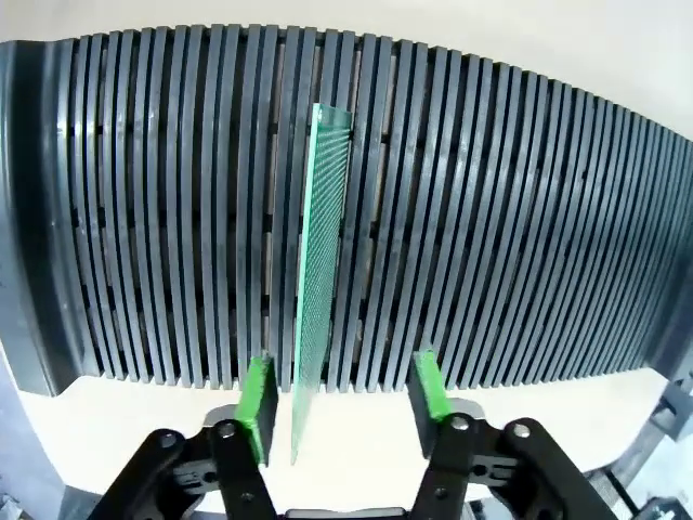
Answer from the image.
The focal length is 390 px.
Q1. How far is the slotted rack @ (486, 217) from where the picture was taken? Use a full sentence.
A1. In camera coordinates, the slotted rack @ (486, 217) has a depth of 18.0 centimeters.

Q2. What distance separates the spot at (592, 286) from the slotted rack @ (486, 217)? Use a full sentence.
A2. In the real scene, the spot at (592, 286) and the slotted rack @ (486, 217) are separated by 9.3 centimeters, point to point.

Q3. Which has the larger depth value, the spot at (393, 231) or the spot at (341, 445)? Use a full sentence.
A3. Of the spot at (393, 231) and the spot at (341, 445), the more distant from the viewpoint is the spot at (341, 445).

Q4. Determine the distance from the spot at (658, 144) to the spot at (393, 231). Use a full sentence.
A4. As the crow flies, the spot at (658, 144) to the spot at (393, 231) is 18.1 centimeters.

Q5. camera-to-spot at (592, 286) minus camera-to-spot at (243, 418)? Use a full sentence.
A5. Taking the spot at (243, 418) as the reference, the spot at (592, 286) is farther away by 9.4 centimeters.

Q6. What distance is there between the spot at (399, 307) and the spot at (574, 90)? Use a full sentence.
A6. A straight line from the spot at (399, 307) to the spot at (574, 90) would be 14.6 centimeters long.

